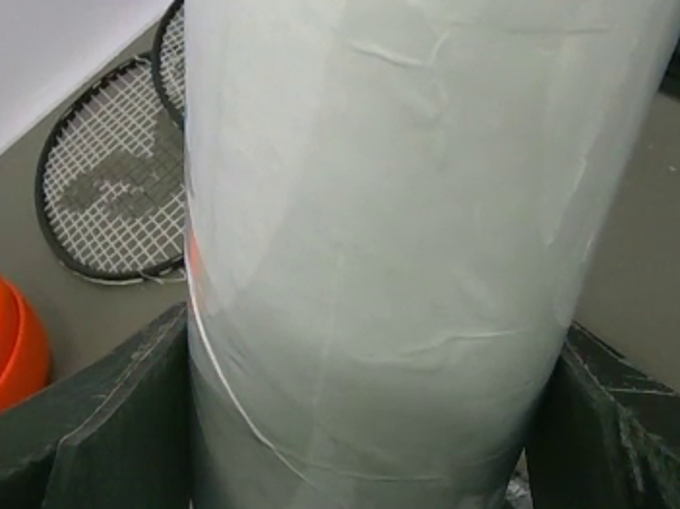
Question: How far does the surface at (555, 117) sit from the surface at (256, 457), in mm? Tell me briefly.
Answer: About 63 millimeters apart.

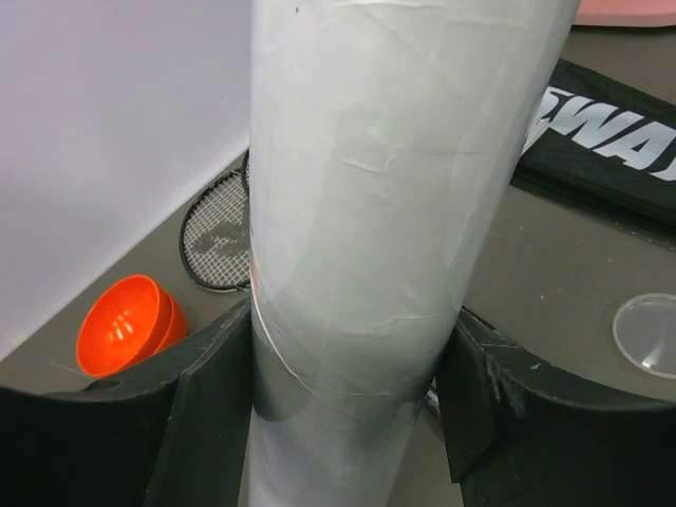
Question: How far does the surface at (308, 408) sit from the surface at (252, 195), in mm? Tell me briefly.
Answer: About 56 millimeters apart.

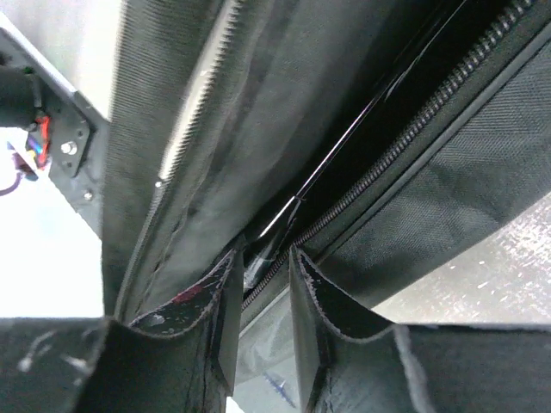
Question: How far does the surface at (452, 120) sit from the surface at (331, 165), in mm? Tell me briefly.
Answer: About 62 millimeters apart.

